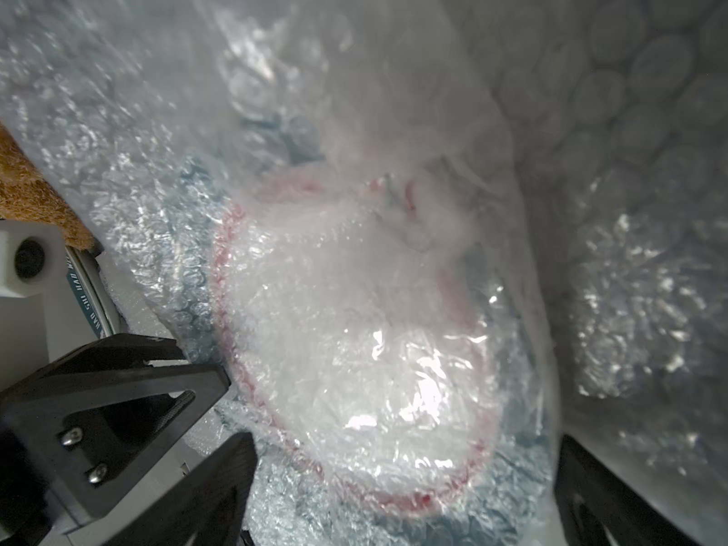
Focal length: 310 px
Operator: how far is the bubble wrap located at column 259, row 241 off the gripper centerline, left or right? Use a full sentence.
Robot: The side offset from the fingertips to the bubble wrap located at column 259, row 241 works out to 65 mm to the left.
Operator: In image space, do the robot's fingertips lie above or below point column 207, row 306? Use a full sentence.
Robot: In the image, the robot's fingertips are below point column 207, row 306.
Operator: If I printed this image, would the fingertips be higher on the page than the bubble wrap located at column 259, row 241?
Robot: No.
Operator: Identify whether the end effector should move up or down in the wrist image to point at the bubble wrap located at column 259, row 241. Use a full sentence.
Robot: To point straight at the bubble wrap located at column 259, row 241, the robot's hand shifts in its camera picture up.
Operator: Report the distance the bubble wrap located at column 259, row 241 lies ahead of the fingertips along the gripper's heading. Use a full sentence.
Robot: Along the tool axis, the bubble wrap located at column 259, row 241 sits beyond the tool tip by 59 mm.
